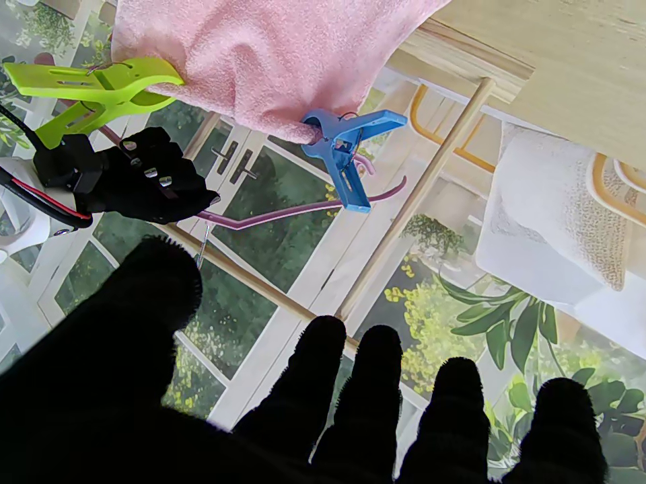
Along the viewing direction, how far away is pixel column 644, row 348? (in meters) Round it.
About 0.47m.
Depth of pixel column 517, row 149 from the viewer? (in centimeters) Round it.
About 55cm.
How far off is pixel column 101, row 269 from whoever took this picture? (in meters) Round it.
About 0.77m.
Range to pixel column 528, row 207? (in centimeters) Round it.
About 54cm.
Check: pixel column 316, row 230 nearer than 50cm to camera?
No.
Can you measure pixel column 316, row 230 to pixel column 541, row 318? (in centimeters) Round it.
About 38cm.
